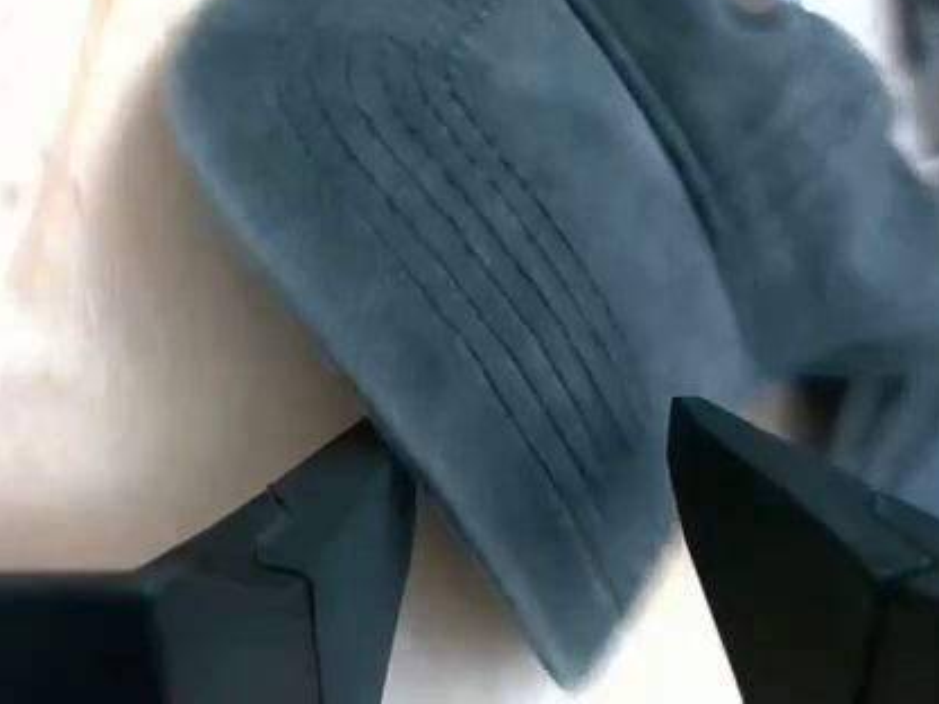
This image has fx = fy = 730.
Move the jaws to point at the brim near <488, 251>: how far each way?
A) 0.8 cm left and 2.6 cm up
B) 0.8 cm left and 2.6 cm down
A) 0.8 cm left and 2.6 cm up
